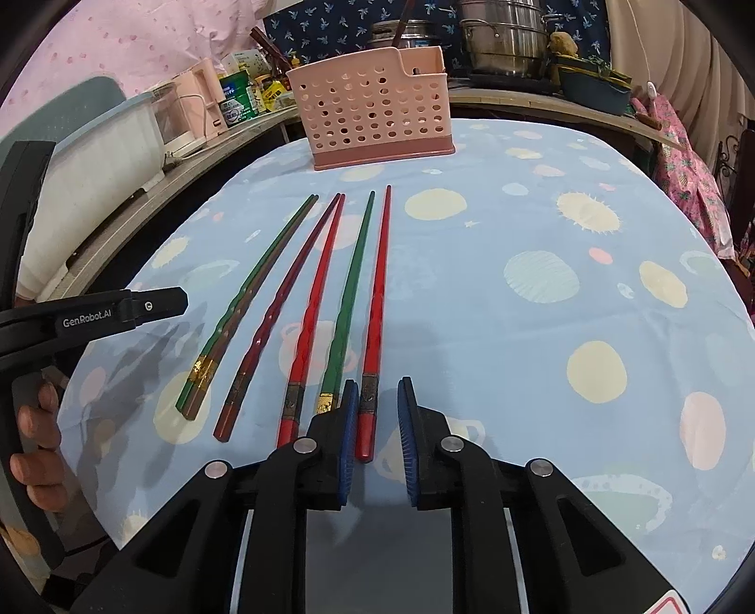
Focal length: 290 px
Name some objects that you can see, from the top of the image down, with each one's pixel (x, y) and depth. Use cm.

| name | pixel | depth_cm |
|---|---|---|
| pink plastic basket | [388, 103] | 27.5 |
| green chopstick | [303, 210] | 26.5 |
| green chopstick | [328, 397] | 13.1 |
| red chopstick | [224, 426] | 13.0 |
| red chopstick | [289, 427] | 12.4 |
| red chopstick | [364, 452] | 11.2 |

